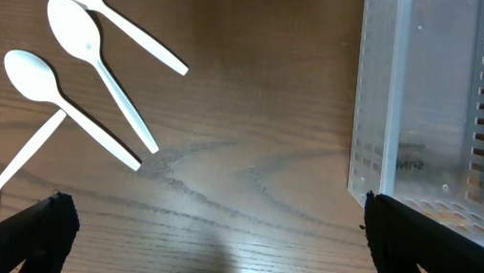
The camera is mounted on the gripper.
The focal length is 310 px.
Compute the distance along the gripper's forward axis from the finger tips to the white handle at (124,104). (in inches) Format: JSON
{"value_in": 7.5}
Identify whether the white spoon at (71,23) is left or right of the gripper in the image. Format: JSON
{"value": "left"}
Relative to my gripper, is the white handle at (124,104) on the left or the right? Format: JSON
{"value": "left"}
